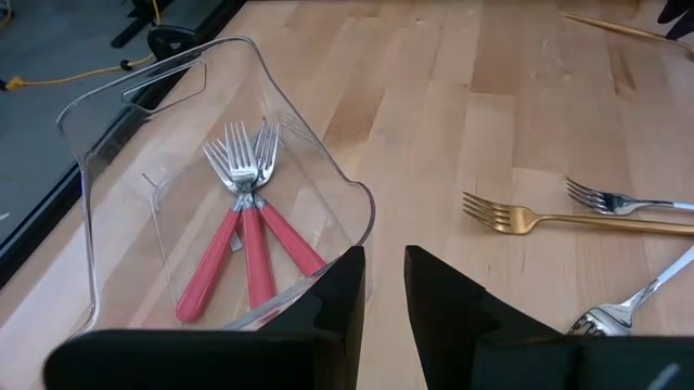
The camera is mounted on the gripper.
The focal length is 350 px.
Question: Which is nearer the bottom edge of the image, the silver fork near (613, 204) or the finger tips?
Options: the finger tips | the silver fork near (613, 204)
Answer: the finger tips

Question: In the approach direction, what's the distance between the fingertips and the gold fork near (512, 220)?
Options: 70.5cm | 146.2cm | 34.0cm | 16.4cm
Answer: 16.4cm

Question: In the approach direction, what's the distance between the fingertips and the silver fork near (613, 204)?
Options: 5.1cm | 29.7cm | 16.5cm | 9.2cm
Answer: 16.5cm

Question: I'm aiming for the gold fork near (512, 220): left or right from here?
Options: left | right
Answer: right

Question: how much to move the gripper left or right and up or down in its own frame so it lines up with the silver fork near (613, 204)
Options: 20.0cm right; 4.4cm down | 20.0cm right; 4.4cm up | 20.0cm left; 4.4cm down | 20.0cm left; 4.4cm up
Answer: 20.0cm right; 4.4cm down

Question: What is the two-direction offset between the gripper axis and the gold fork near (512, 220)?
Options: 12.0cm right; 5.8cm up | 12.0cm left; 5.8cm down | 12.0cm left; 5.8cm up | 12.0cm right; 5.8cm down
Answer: 12.0cm right; 5.8cm down

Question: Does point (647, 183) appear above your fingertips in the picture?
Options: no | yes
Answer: yes

